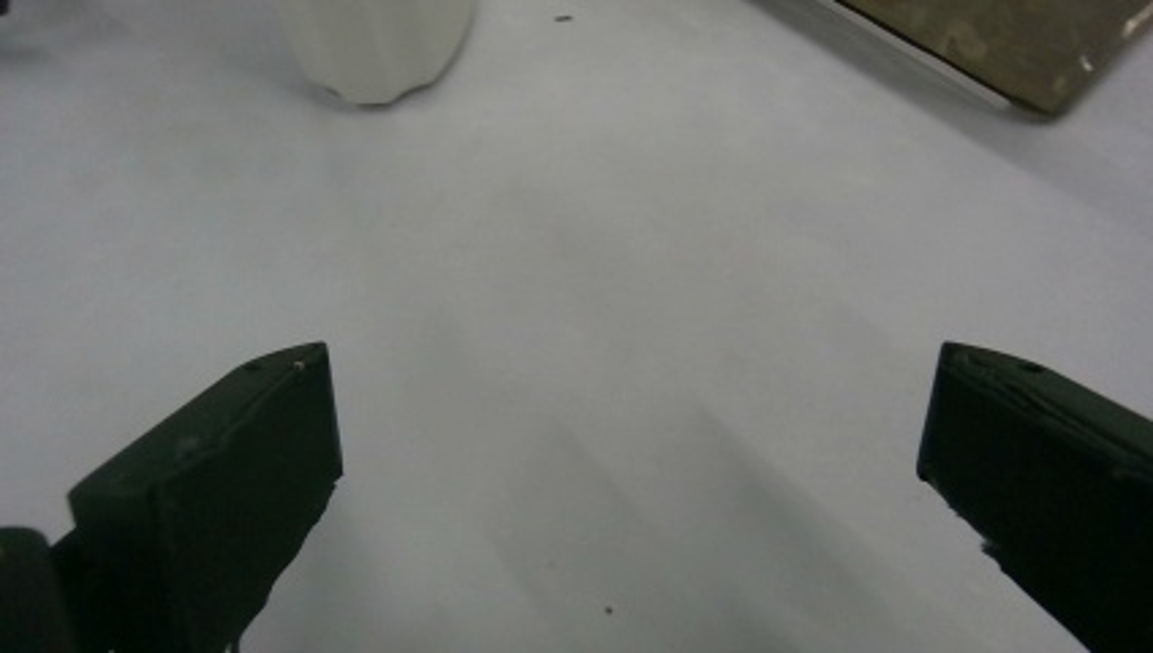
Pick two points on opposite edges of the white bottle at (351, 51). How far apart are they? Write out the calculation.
True size ≈ 4.6 cm
Endpoints: (295, 51), (455, 51)
Size in the image = 455 - 295 = 160 px
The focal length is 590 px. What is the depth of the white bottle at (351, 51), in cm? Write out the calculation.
Distance from the camera = focal length * true size / size in the image = 590 * 4.6 / 160 = 17.0 cm
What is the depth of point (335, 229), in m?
0.159
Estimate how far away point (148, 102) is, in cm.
18.2
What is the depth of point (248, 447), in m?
0.065
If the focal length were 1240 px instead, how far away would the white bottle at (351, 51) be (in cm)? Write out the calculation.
Distance from the camera = focal length * true size / size in the image = 1240 * 4.6 / 160 = 35.6 cm
